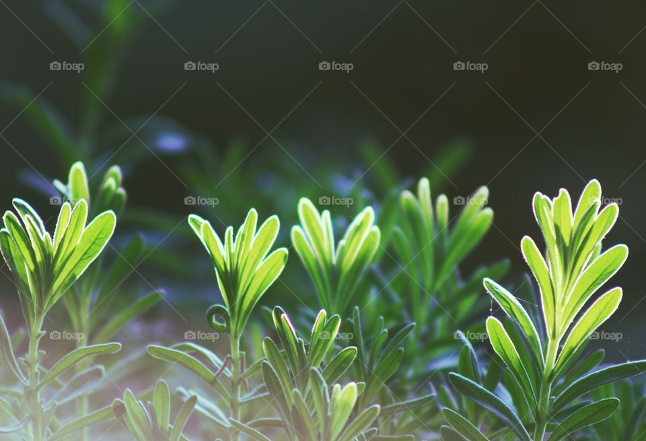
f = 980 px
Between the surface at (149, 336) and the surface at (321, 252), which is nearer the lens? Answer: The surface at (321, 252).
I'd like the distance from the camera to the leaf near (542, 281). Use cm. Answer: 23.5cm.
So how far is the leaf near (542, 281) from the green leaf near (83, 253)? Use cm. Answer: 11.2cm.
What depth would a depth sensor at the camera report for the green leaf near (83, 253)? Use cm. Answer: 24.1cm.
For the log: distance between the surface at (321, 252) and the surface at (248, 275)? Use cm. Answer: 2.8cm.
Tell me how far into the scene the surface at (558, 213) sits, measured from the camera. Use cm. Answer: 23.4cm.
